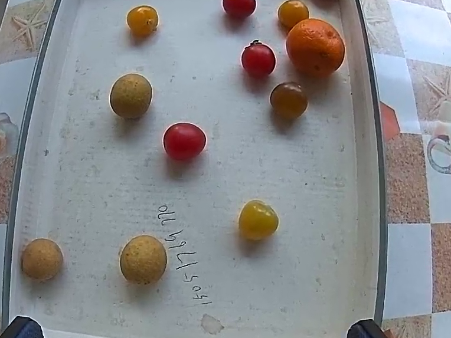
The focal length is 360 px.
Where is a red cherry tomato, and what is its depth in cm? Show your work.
Pixel: (258, 59)
Edge pixels: (242, 50), (273, 71)
Apparent size = sqrt((273 - 242)^2 + (71 - 50)^2) = 37 px
Real size ≈ 2.3 cm
Distance from the camera = focal length * real size / apparent size = 360 * 2.3 / 37 = 22.4 cm
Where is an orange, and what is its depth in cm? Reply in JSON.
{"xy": [314, 46], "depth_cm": 20.0}
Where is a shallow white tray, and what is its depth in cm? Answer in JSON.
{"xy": [71, 332], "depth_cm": 21.3}
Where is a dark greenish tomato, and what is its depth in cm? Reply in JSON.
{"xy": [288, 100], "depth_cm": 20.7}
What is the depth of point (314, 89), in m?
0.226
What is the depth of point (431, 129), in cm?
22.2
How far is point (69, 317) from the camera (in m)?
0.214
